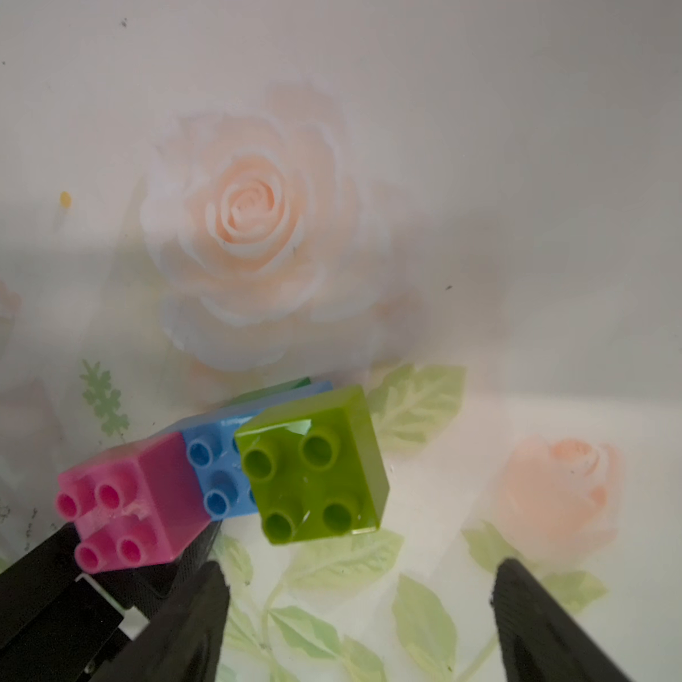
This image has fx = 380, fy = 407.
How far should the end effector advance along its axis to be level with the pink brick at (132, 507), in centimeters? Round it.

2 cm

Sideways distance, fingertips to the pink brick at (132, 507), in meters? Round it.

left 0.07 m

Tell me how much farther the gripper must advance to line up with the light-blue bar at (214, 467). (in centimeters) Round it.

3 cm

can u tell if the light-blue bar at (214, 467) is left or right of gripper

left

